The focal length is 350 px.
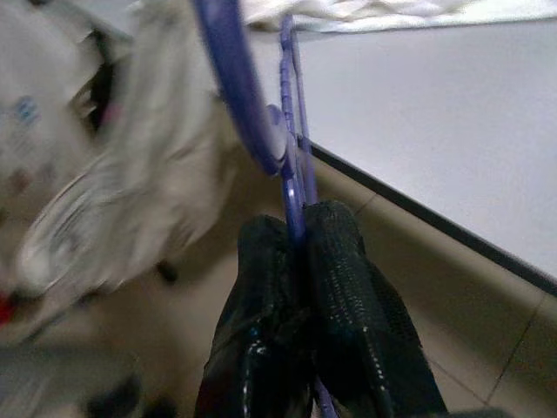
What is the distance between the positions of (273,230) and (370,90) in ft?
1.16

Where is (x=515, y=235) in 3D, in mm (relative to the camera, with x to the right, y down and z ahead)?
(171, 22, 253)

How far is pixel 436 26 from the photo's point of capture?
0.50 m

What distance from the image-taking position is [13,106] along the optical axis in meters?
0.63

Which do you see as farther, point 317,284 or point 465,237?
point 465,237

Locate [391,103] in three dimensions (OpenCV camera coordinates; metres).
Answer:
(0.120, -0.107, 0.374)

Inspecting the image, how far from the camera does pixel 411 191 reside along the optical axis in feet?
0.93

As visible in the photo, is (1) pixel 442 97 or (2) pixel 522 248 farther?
(1) pixel 442 97

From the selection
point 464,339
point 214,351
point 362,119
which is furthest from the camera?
point 464,339

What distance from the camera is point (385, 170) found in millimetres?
299

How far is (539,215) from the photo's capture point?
0.27 metres

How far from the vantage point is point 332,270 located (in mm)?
66

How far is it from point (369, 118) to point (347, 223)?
0.29 metres

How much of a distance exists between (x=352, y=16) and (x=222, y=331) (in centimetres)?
53.9

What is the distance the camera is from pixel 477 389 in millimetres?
839

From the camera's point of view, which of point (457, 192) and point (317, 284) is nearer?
point (317, 284)

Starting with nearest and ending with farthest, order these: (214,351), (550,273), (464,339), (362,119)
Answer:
(214,351) < (550,273) < (362,119) < (464,339)

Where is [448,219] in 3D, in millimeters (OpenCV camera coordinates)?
(127, 11, 261)

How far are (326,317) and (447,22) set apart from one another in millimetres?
586

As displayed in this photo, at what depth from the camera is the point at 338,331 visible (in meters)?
0.06

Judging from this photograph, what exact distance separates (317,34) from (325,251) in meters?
0.48

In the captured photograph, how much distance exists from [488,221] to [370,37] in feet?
1.10

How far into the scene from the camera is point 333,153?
0.31 m
